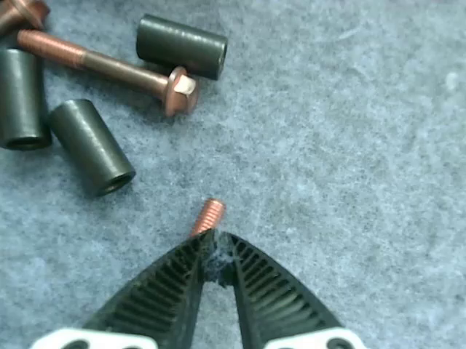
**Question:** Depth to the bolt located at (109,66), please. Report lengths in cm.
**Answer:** The camera is 12.9 centimetres from the bolt located at (109,66).

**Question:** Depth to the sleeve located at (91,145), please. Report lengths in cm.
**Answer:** The camera is 11.9 centimetres from the sleeve located at (91,145).

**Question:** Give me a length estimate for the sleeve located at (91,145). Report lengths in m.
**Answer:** My estimate is 0.037 metres.

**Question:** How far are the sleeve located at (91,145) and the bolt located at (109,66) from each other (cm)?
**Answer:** Looks like 3.3 centimetres.

